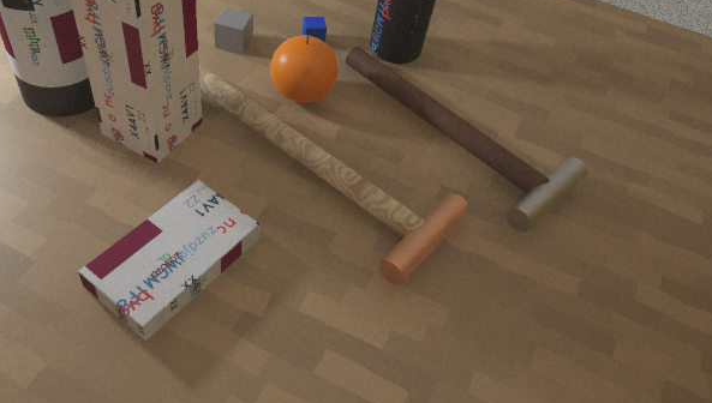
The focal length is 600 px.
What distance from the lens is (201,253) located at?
50.3 centimetres

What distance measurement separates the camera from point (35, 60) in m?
0.554

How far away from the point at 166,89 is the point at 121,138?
0.086 metres

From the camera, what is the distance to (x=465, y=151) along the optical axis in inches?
26.30

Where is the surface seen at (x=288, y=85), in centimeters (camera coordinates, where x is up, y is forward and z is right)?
(12.3, 63.8, -7.2)

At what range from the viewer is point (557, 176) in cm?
62.5

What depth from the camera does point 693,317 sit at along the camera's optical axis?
0.572 metres

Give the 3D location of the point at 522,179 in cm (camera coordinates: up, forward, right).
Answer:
(2.2, 62.6, 16.9)

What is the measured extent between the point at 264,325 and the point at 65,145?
28.2 centimetres

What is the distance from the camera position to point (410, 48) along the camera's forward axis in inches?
28.82

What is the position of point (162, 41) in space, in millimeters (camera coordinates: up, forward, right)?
(137, 506, -165)

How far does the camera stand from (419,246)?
0.543 m

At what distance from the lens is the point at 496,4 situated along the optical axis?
0.875 m

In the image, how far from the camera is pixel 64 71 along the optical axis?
57.1cm
